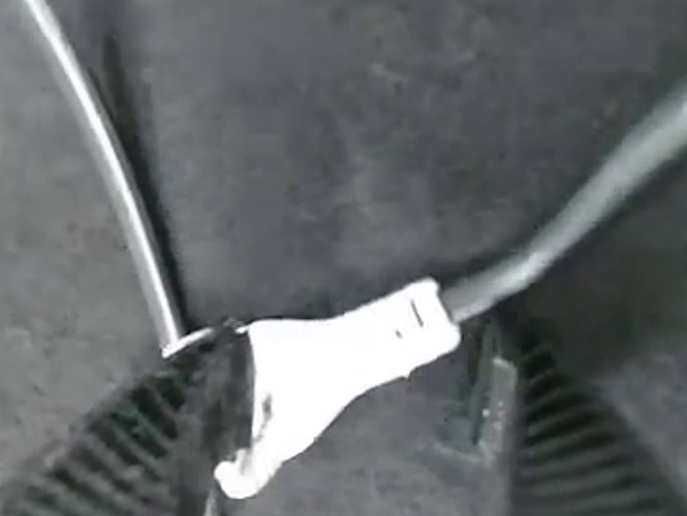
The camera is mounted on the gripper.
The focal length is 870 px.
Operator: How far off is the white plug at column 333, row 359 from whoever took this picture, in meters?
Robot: 0.118
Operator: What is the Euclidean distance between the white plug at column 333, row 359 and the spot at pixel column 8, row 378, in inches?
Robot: 2.2
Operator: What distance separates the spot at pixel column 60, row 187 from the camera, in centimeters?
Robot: 12.1
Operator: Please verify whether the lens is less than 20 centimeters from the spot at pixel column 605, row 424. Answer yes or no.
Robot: Yes.
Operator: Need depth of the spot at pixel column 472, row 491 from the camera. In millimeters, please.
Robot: 125
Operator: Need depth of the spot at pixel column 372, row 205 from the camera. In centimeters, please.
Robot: 11.1
